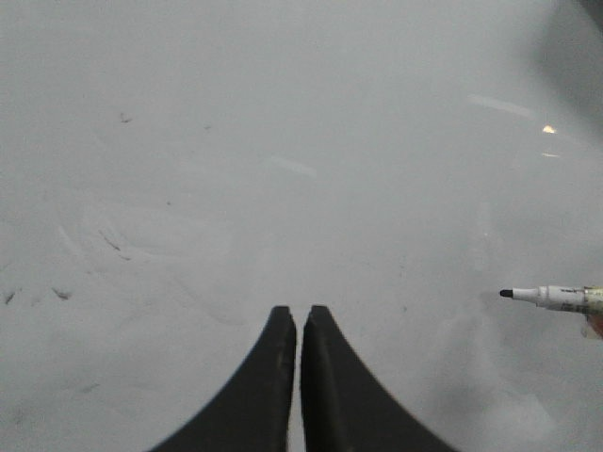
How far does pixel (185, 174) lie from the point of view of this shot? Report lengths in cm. 19.3 cm.
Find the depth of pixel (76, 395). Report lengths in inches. 7.8 in.
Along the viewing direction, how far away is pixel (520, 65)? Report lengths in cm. 25.9 cm.
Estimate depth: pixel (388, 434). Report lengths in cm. 6.5 cm.
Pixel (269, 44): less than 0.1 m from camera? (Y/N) N.
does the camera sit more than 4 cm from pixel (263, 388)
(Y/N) Y.
